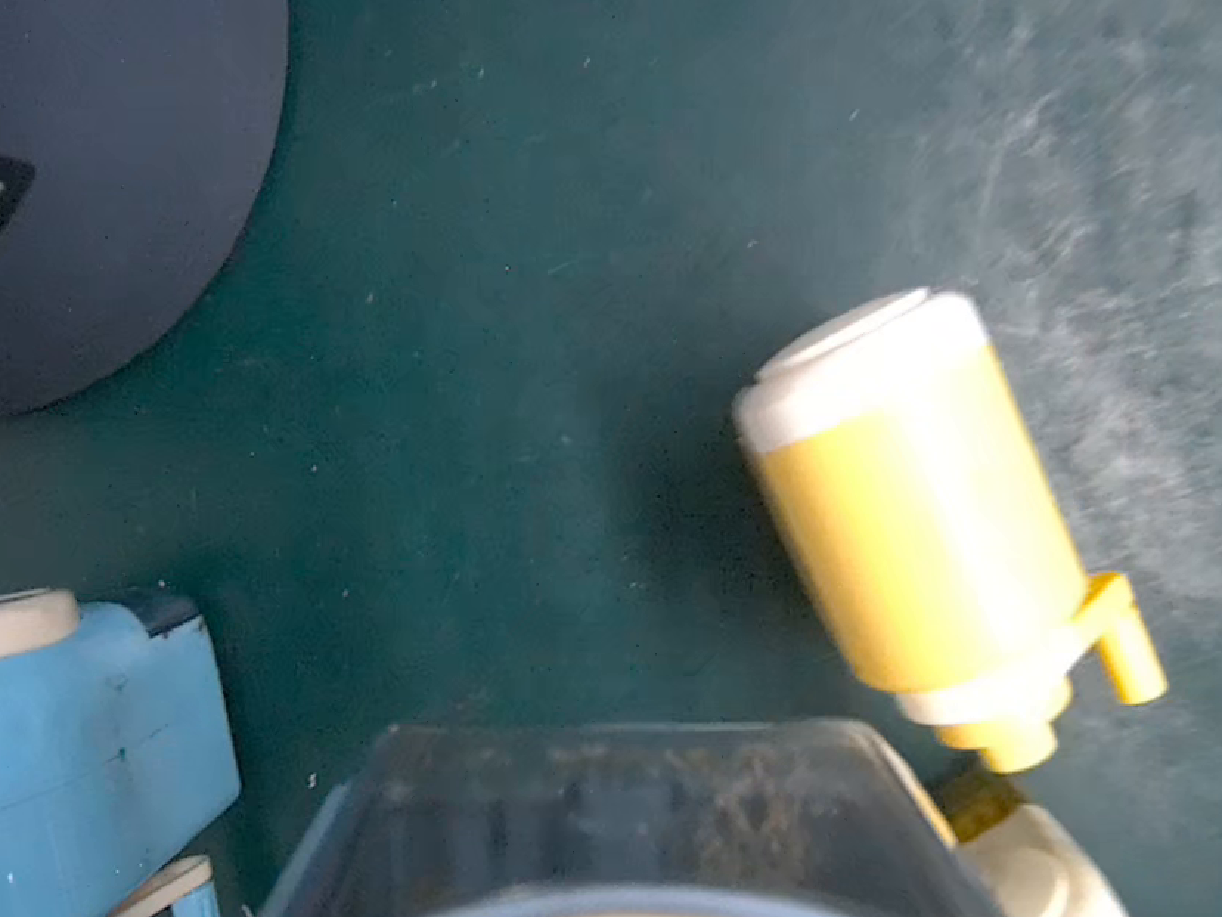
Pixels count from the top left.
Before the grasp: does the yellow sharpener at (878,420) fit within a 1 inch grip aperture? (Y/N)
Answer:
N
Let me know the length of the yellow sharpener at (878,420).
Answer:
3.5 inches
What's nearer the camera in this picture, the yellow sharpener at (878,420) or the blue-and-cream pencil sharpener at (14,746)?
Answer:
The yellow sharpener
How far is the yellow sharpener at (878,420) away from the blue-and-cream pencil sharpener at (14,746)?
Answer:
7.0 inches
